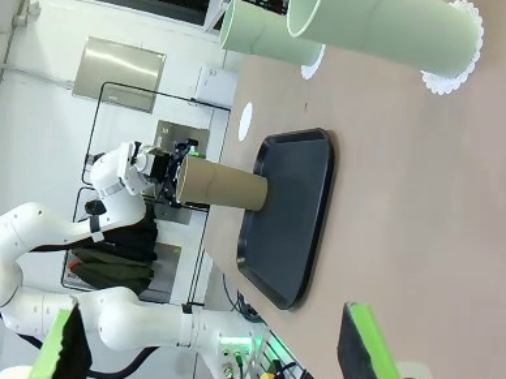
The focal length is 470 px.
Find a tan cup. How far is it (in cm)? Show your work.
Location: (205, 182)
Edges: (179, 178), (266, 188)
Size in the image = sqrt((266 - 179)**2 + (188 - 178)**2) = 88 px
True size ~ 16.2 cm
Distance from the camera = focal length * true size / size in the image = 470 * 16.2 / 88 = 86.5 cm
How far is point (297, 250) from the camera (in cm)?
66.9
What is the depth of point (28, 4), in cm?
421.2
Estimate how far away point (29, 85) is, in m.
4.301
